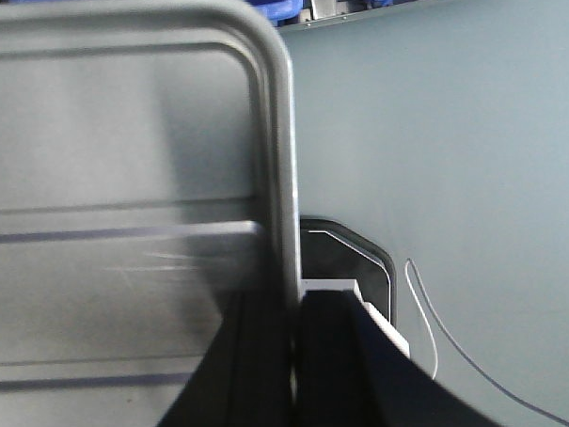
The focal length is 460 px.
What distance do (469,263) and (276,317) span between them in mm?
932

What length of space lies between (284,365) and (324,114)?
906 millimetres

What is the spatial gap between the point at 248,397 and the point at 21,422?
102 mm

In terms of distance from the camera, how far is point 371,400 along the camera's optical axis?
7.8 centimetres

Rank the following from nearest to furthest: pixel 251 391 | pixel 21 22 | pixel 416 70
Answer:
pixel 251 391
pixel 21 22
pixel 416 70

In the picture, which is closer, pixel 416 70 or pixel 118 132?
pixel 118 132

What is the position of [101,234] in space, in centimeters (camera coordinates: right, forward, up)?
(-4.6, 11.6, -0.5)

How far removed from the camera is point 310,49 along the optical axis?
1.096 m

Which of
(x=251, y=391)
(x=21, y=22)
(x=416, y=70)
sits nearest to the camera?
(x=251, y=391)

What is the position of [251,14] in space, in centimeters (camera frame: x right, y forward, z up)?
(-0.8, 10.7, 4.7)

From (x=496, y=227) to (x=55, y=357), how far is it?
943mm

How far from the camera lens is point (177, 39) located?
114 millimetres

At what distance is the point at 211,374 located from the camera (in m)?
0.086

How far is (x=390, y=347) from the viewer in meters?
0.092

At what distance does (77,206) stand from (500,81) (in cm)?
97.4

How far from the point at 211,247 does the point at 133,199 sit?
0.022 meters

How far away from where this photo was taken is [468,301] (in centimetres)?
96.7

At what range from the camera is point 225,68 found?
0.345 ft

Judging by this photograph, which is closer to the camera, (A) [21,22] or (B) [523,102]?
(A) [21,22]

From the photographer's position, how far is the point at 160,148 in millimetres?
110

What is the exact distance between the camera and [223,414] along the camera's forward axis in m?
0.076

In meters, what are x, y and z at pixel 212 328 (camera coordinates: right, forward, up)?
(-0.020, 0.128, -0.032)

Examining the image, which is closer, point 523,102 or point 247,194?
point 247,194
